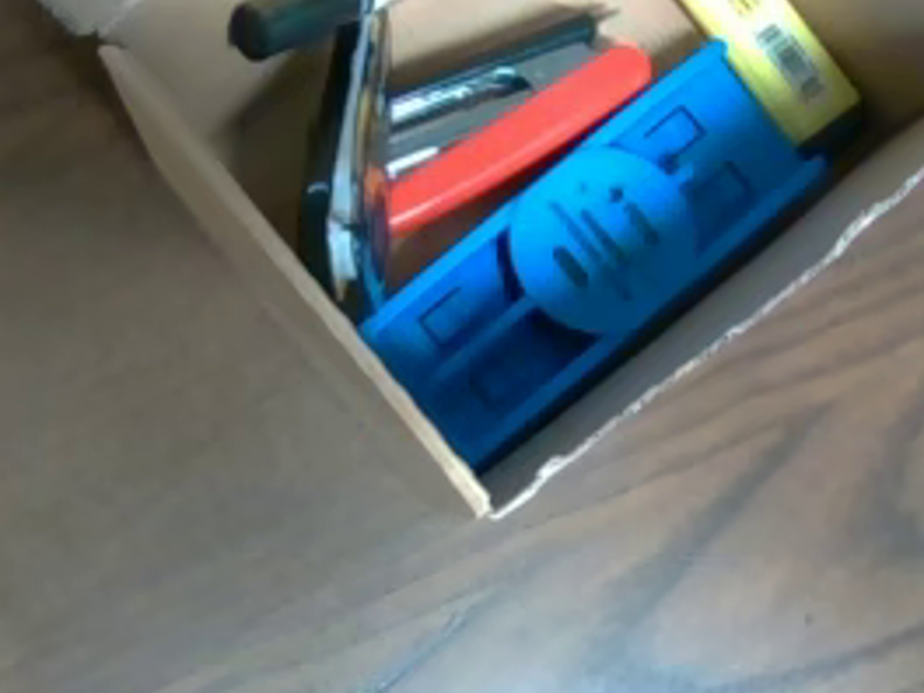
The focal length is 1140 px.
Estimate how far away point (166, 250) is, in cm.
34.6
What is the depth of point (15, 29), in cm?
35.1
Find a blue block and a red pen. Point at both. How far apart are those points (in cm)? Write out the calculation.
Blue block: at (523, 313), depth ≈ 32.3 cm
Red pen: at (593, 89), depth ≈ 33.2 cm
Gap across the image ≈ 7.0 cm
Depth gap = 33.2 − 32.3 = 0.9 cm
Distance = √(gap across the image² + depth gap²) = √(7.0² + 0.9²) = 7.1 cm
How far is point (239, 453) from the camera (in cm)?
34.2
